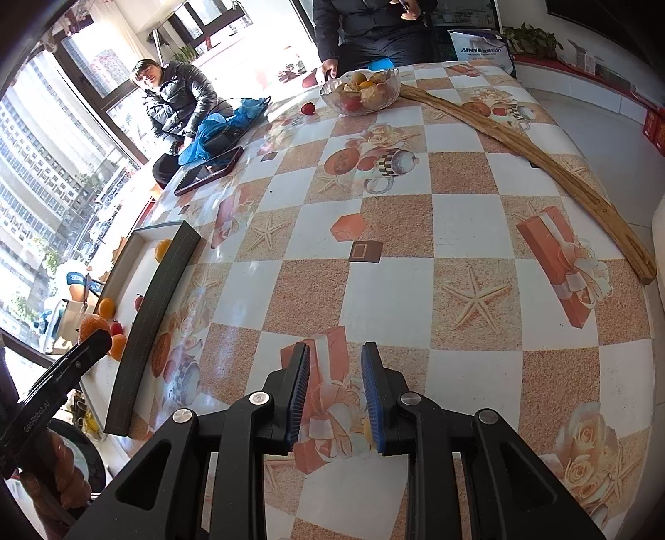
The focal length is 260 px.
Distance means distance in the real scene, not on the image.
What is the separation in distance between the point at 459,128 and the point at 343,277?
0.227m

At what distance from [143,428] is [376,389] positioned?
0.278 meters

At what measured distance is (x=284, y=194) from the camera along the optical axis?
0.272 m

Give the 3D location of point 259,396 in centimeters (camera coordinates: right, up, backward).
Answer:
(-2.6, -3.8, -7.9)

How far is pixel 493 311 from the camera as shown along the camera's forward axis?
14.2 centimetres

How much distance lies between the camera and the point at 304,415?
0.154 m

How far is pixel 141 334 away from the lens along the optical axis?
0.227m

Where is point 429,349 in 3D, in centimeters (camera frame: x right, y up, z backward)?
(5.8, -4.0, -14.7)

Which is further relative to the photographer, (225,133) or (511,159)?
(225,133)

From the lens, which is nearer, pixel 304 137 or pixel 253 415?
pixel 253 415

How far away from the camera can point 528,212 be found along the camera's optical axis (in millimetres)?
160

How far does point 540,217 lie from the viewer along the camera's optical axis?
0.154 metres

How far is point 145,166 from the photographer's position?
1503 millimetres

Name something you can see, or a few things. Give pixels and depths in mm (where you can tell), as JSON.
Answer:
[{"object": "glass fruit bowl", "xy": [361, 91]}, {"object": "loose cherry tomato", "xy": [307, 108], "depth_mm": 362}]

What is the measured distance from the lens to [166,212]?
0.405m

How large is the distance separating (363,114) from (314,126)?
8.0 cm

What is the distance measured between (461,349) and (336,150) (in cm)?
25.8

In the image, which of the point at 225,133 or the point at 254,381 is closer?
the point at 254,381
